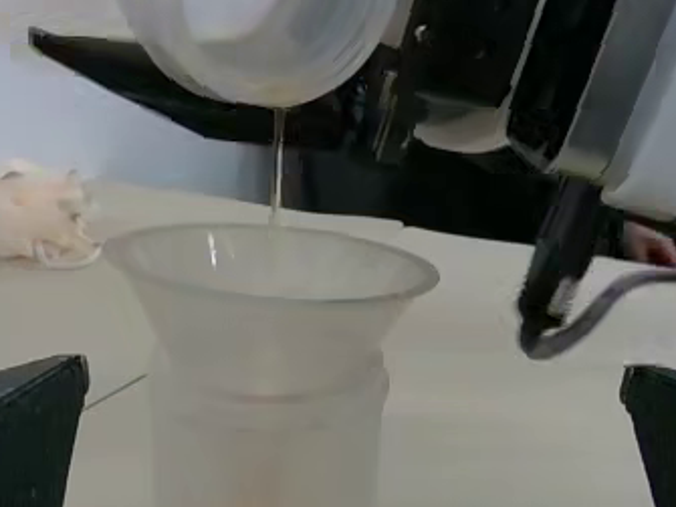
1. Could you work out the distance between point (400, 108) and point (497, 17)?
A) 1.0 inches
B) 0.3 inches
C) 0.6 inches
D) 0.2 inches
A
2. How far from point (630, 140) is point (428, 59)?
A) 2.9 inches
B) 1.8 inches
B
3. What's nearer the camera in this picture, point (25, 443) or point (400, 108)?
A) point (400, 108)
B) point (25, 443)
B
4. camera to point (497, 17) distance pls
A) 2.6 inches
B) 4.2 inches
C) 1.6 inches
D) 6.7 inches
D
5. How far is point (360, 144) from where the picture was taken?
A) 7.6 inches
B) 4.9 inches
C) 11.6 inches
A
